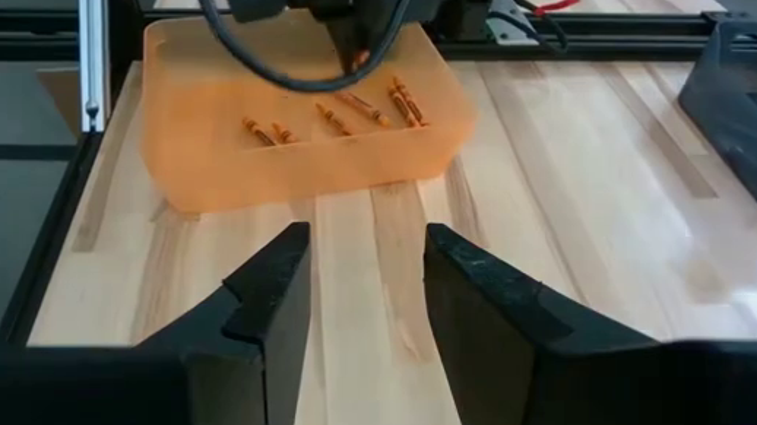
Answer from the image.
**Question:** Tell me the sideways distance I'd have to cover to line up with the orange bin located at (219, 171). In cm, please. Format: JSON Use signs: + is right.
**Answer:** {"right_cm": -9}

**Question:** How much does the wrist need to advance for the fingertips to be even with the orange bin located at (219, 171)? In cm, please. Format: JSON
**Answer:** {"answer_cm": 22}

